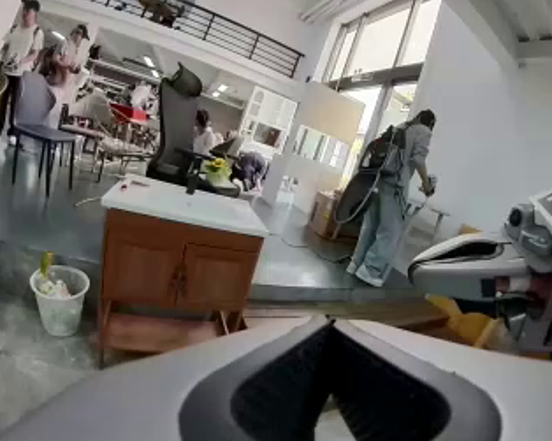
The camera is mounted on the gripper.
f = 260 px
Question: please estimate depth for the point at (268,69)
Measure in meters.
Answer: 6.420 m

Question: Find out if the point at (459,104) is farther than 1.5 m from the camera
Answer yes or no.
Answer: yes

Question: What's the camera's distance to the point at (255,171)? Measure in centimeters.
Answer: 443.6 cm

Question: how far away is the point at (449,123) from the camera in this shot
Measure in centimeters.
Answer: 245.6 cm

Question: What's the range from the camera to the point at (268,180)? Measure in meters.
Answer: 4.231 m

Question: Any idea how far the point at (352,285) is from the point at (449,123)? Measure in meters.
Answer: 2.136 m

